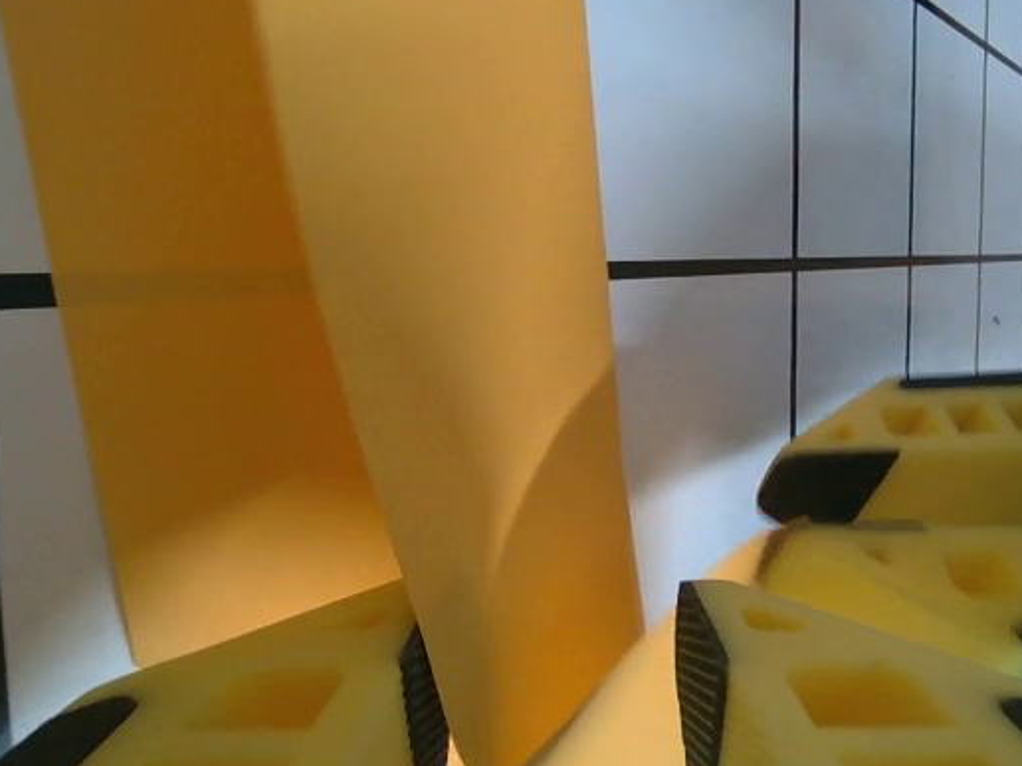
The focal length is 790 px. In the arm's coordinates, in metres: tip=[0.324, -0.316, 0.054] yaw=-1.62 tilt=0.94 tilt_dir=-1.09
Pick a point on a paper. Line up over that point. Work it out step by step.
Paper: pixel (244, 521)
Going straight down, the gripper lands at: (353, 541)
Gap right in the image ≈ -0.017 m
Gap up in the image ≈ 0.007 m
Image right, in the arm's axes = (cos(yaw), sin(yaw)) = (cos(-1.62), sin(-1.62)) = (-0.049, -0.999)
Image up, in the arm's axes = (-sin(yaw), cos(yaw)) = (0.999, -0.049)
Move = gap right × image right + gap up × image up = -0.017 × (-0.049, -0.999) + 0.007 × (0.999, -0.049) = (0.008, 0.017) m
New position = tip + move = (0.324, -0.316) + (0.008, 0.017) = (0.332, -0.299) m
Distance to move = √(0.008² + 0.017²) = 0.019 m
Already lined up (within 0.02 m)? 0.019 < 0.02, so yes
